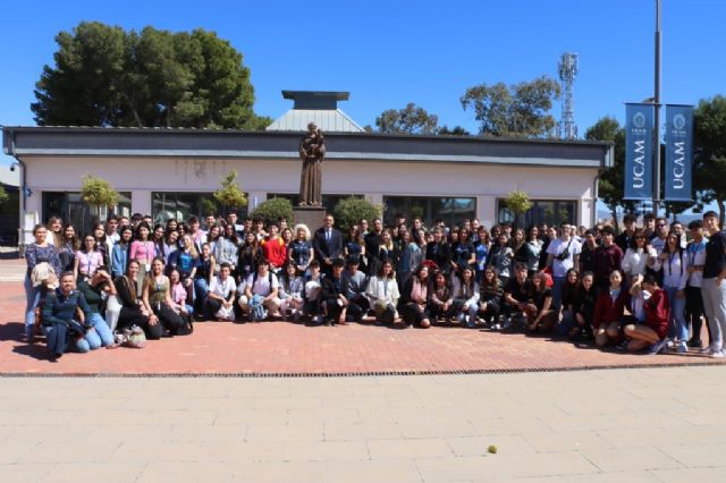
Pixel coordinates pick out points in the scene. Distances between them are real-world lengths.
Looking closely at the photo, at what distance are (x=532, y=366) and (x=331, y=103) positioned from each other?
91.1 feet

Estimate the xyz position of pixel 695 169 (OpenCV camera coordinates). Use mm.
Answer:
(20944, -4531, 37031)

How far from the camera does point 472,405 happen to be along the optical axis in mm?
5781

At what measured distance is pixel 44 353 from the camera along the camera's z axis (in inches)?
306

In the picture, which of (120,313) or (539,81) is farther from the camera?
(539,81)

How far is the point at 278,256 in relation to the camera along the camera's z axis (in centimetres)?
1112

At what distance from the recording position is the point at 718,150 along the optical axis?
35938 mm

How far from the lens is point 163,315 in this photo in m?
8.97

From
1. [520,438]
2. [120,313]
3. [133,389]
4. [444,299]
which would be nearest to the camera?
[520,438]

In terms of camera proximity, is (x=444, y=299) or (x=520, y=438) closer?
(x=520, y=438)

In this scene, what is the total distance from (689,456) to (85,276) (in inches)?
316

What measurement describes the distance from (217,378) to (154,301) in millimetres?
2848

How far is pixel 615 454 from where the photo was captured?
14.8ft

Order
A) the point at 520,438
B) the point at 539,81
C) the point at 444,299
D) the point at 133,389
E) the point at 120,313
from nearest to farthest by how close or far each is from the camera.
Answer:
the point at 520,438, the point at 133,389, the point at 120,313, the point at 444,299, the point at 539,81

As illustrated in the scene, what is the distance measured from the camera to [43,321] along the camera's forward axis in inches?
299

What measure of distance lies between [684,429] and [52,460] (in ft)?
16.7

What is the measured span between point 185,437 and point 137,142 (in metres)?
21.4

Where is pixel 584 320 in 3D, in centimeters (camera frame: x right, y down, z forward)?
(347, 123, 922)

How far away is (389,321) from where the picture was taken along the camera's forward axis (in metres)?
10.4

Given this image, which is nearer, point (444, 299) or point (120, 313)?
point (120, 313)

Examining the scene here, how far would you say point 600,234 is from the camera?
10.0 m

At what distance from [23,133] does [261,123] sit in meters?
23.1

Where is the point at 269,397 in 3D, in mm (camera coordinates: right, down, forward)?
(-952, 1587, 5988)
